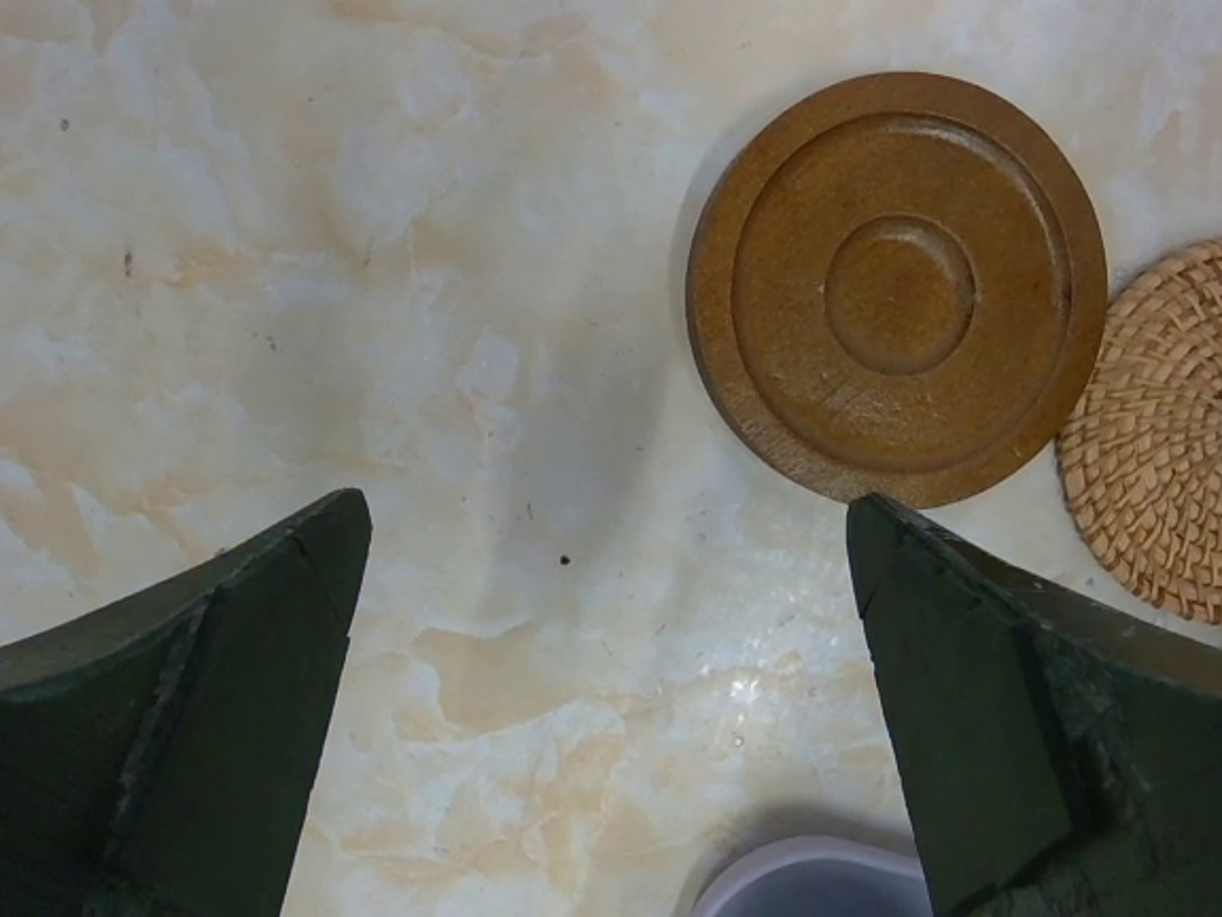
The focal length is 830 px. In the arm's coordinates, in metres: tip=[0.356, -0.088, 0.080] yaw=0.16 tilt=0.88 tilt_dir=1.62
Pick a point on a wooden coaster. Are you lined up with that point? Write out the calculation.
Wooden coaster: pixel (896, 279)
Going straight down, the gripper lands at: (579, 484)
Gap right in the picture: about 0.082 m
Gap up in the picture: about 0.052 m
Picture right, in the arm's axes = (cos(yaw), sin(yaw)) = (cos(0.16), sin(0.16)) = (0.987, 0.159)
Picture up, in the arm's axes = (-sin(yaw), cos(yaw)) = (-0.159, 0.987)
Move = gap right * picture right + gap up * picture up = 0.082 * (0.987, 0.159) + 0.052 * (-0.159, 0.987) = (0.073, 0.064) m
Target = tip + move = (0.356, -0.088) + (0.073, 0.064) = (0.429, -0.024) m
Distance to move = sqrt(0.073^2 + 0.064^2) = 0.097 m
Lined up (within 0.02 m)? 0.097 >= 0.02, so no
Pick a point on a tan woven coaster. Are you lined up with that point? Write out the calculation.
Tan woven coaster: pixel (1165, 440)
Going straight down, the gripper lands at: (579, 484)
Gap right in the picture: about 0.162 m
Gap up in the picture: about 0.009 m
Picture right, in the arm's axes = (cos(yaw), sin(yaw)) = (cos(0.16), sin(0.16)) = (0.987, 0.159)
Picture up, in the arm's axes = (-sin(yaw), cos(yaw)) = (-0.159, 0.987)
Move = gap right * picture right + gap up * picture up = 0.162 * (0.987, 0.159) + 0.009 * (-0.159, 0.987) = (0.158, 0.035) m
Target = tip + move = (0.356, -0.088) + (0.158, 0.035) = (0.514, -0.053) m
Distance to move = sqrt(0.158^2 + 0.035^2) = 0.162 m
Lined up (within 0.02 m)? 0.162 >= 0.02, so no
